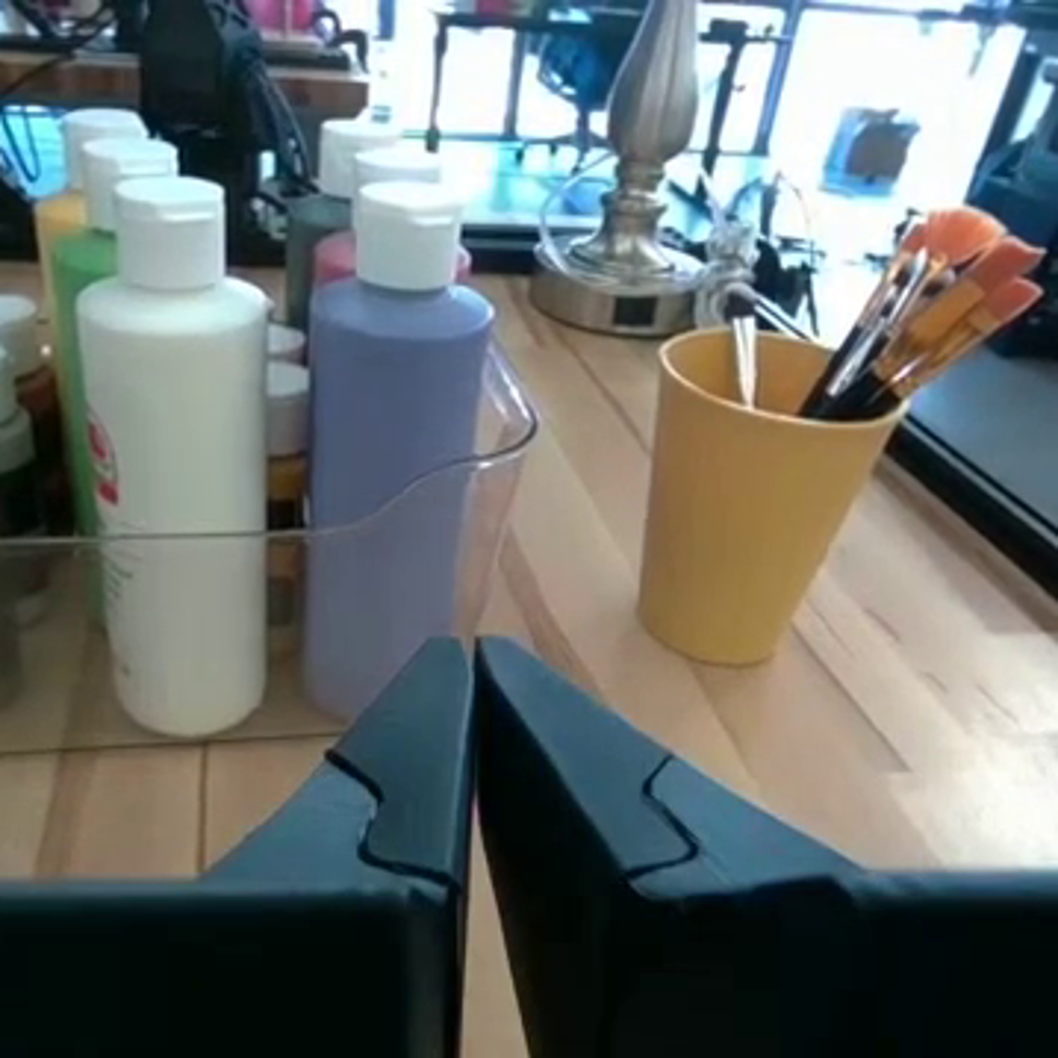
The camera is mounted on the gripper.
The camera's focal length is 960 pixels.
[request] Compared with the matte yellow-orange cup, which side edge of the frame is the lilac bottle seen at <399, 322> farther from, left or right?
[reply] right
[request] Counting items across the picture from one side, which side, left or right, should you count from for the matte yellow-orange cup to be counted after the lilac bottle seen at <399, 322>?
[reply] left
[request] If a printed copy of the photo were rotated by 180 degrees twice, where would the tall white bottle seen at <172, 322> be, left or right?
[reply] left
